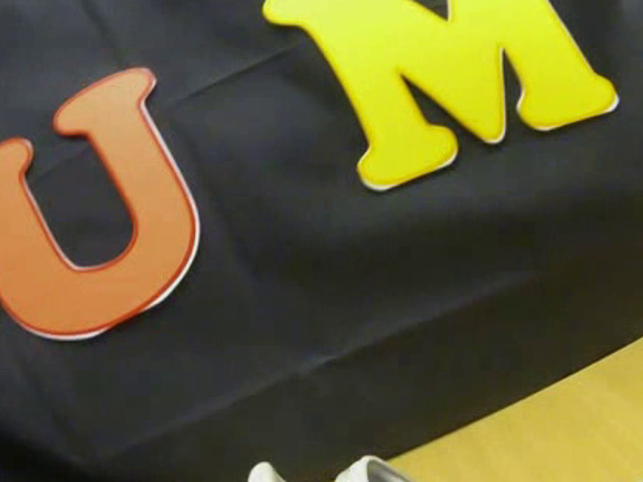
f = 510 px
> What's the camera depth reading for the surface at x=276, y=316? Reply in plain English.
The camera is 50.1 centimeters from the surface at x=276, y=316.
> What's the depth to the surface at x=530, y=361? Reply in plain English.
52.3 centimeters, roughly.
> Range to the surface at x=155, y=160? Reply in plain English.
Close to 48.6 centimeters.
> Estimate how far from the lens the surface at x=219, y=270 is. Reply in plain English.
I'd estimate 49.5 centimeters.
> How far apart, point to point, are the surface at x=468, y=403 and the surface at x=175, y=68? Reply in plain English.
Approximately 53.4 centimeters.
> Depth of the surface at x=175, y=68 from the viewer? Reply in plain English.
Roughly 48.4 centimeters.
> Please report the distance between the lens and the surface at x=468, y=403. Reply in plain English.
Around 52.3 centimeters.
